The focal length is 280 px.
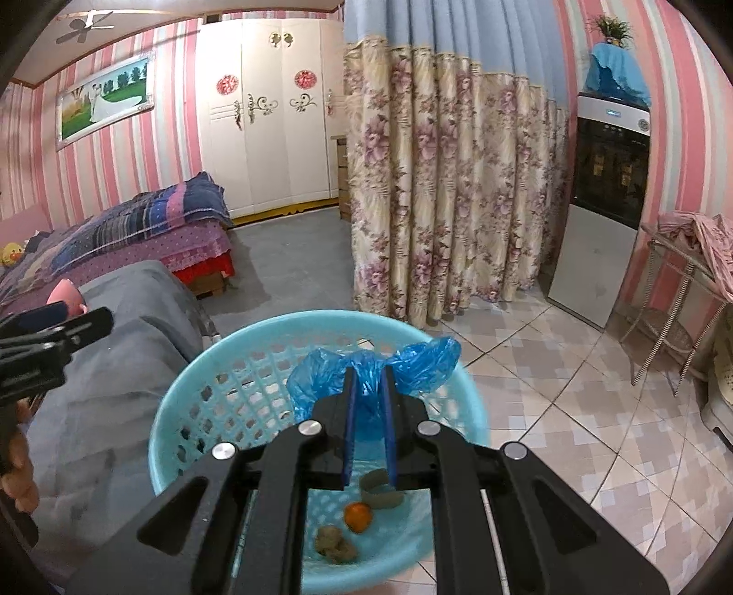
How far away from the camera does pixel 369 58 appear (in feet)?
1.650

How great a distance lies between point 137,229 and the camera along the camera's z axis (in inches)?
36.43

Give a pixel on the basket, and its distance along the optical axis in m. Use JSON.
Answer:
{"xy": [192, 394], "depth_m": 0.206}

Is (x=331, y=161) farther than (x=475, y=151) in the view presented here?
Yes

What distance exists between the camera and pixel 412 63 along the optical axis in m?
0.546

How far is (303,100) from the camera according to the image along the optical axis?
2150 millimetres

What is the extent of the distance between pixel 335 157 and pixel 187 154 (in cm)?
163.5

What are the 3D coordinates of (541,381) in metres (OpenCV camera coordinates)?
(0.581, 0.272, 0.785)

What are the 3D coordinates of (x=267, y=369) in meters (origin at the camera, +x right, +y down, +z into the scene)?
(-0.105, 0.073, 0.280)

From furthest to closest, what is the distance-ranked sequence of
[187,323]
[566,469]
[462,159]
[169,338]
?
[462,159], [566,469], [187,323], [169,338]

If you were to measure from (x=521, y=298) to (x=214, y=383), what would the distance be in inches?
52.60

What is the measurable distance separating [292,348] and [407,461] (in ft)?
0.779

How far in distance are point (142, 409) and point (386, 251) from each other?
0.709 meters

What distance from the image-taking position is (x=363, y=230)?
2.539 ft

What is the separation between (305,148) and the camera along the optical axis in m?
2.409

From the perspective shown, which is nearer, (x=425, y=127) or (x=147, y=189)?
(x=425, y=127)

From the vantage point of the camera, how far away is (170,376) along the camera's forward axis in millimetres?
247

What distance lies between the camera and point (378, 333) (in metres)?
0.271
